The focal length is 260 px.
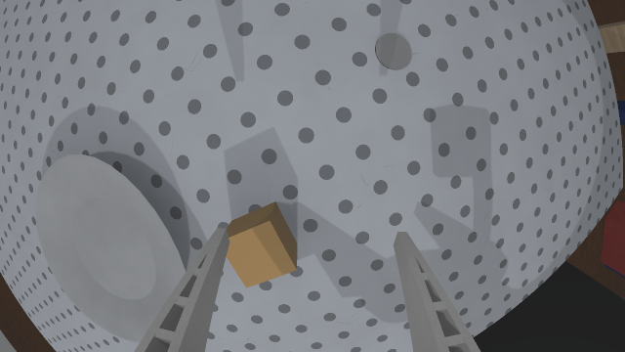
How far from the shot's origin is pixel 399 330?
0.185 m

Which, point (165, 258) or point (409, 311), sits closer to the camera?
point (409, 311)

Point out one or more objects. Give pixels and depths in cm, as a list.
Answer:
- plate (105, 245): 15.5 cm
- coin (393, 51): 13.9 cm
- cube (261, 245): 12.9 cm

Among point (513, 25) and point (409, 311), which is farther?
point (513, 25)

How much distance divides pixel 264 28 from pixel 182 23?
2.13 inches

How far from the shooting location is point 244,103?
144mm

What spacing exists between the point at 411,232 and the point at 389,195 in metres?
0.033

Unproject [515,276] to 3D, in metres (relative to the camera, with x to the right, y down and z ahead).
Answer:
(0.191, 0.094, 0.183)

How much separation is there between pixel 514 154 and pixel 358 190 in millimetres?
127

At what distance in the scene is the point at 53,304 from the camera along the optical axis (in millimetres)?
173

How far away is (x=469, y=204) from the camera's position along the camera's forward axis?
0.537 feet

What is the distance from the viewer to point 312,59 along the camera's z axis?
14.0 cm

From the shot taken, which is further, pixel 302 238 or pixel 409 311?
pixel 302 238

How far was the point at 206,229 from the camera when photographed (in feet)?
0.521

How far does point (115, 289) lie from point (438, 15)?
12.67 inches

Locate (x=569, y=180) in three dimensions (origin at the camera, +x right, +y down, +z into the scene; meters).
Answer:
(0.248, 0.004, 0.166)

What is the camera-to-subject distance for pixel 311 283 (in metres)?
0.170

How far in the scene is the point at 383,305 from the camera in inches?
6.99
